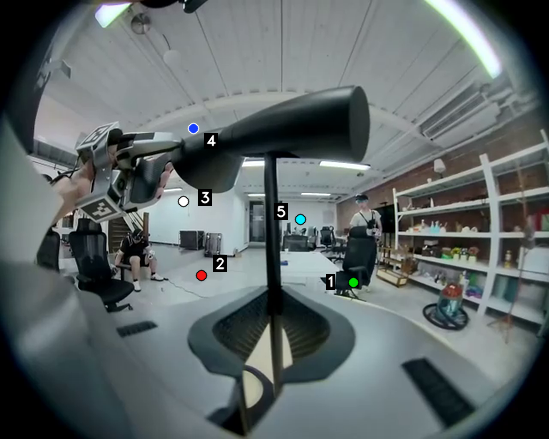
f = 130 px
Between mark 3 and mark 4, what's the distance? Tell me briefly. About 3.14 m, straight-line.
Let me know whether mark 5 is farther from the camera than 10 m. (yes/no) no
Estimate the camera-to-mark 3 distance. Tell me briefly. About 4.11 m.
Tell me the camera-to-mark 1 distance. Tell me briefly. 1.20 m, roughly.
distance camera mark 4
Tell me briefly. Somewhere near 1.81 m.
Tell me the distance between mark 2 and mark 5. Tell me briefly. 3.66 m or so.
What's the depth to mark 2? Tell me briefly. Looks like 2.57 m.
